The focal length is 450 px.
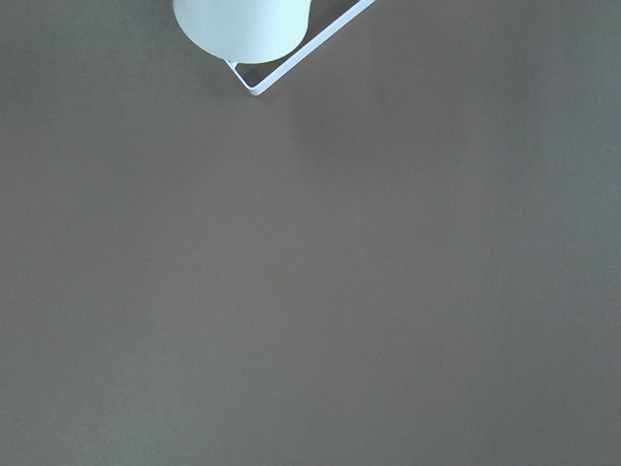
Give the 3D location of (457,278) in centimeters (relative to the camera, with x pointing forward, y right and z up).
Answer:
(31.2, 10.1, -2.9)

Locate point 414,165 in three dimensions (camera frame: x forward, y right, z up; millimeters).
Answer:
(313, 72, 49)

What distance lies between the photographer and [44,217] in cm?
32.8

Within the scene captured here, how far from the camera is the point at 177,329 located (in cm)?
32.3

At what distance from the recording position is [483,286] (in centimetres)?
31.1

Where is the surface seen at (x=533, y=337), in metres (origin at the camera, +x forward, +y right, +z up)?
(0.310, 0.152, -0.070)

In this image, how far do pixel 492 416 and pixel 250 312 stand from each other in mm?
182

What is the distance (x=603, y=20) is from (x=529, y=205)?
135mm

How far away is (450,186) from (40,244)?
0.30 meters

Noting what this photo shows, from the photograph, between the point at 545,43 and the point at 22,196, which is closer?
the point at 545,43

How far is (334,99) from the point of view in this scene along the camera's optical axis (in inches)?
12.45

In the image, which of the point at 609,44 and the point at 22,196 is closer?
the point at 609,44

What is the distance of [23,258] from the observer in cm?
33.0

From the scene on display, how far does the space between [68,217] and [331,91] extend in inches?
8.27

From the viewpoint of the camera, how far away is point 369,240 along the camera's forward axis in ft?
1.03

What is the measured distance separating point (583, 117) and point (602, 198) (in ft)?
0.18

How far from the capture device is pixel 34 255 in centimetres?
32.9

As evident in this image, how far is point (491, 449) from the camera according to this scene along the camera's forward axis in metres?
0.31

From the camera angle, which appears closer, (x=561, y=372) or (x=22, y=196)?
(x=561, y=372)

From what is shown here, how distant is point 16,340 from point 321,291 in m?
0.23

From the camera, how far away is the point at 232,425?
1.051 ft
